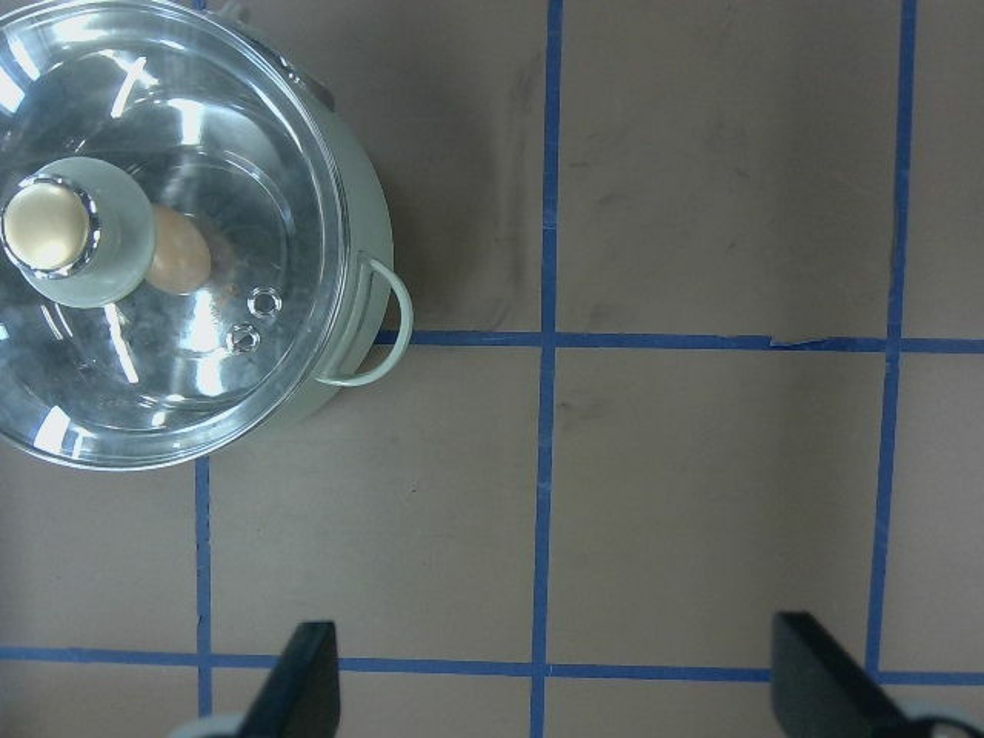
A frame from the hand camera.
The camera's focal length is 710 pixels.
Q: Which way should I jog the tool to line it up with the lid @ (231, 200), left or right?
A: left
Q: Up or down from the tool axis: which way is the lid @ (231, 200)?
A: up
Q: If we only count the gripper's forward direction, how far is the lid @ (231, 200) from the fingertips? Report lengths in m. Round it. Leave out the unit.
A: 0.30
